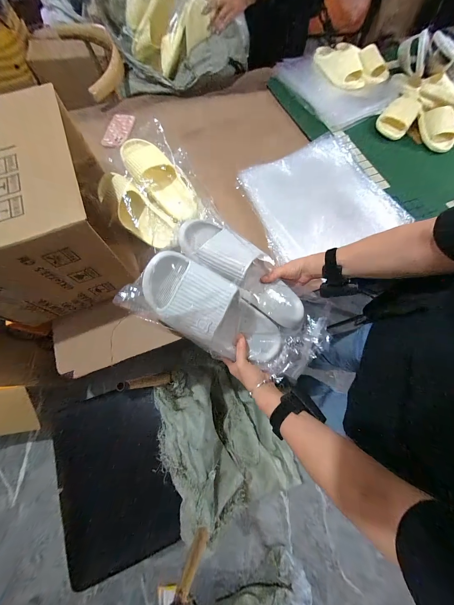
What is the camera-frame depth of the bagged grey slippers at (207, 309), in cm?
40.9
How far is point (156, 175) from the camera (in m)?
0.53
